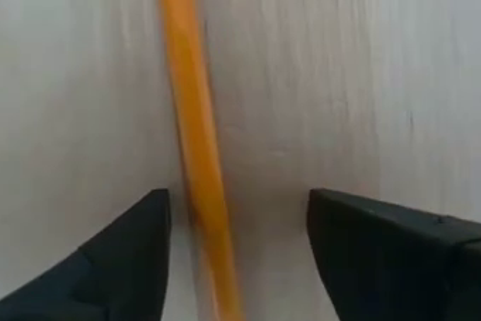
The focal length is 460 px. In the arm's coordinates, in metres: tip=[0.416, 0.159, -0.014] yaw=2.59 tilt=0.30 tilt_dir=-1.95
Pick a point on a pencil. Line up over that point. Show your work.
Pencil: at (190, 96)
Where the gripper would land: (246, 215)
Gap right in the picture ≈ -0.013 m
Gap up in the picture ≈ 0.028 m
Picture right, in the arm's axes = (cos(yaw), sin(yaw)) = (cos(2.59), sin(2.59)) = (-0.852, 0.524)
Picture up, in the arm's axes = (-sin(yaw), cos(yaw)) = (-0.524, -0.852)
Move = gap right × picture right + gap up × picture up = -0.013 × (-0.852, 0.524) + 0.028 × (-0.524, -0.852) = (-0.004, -0.031) m
Target = tip + move = (0.416, 0.159) + (-0.004, -0.031) = (0.412, 0.128) m
Distance to move = √((-0.004)² + (-0.031)²) = 0.031 m
Lined up already (within 0.02 m)? 0.031 ≥ 0.02, so no
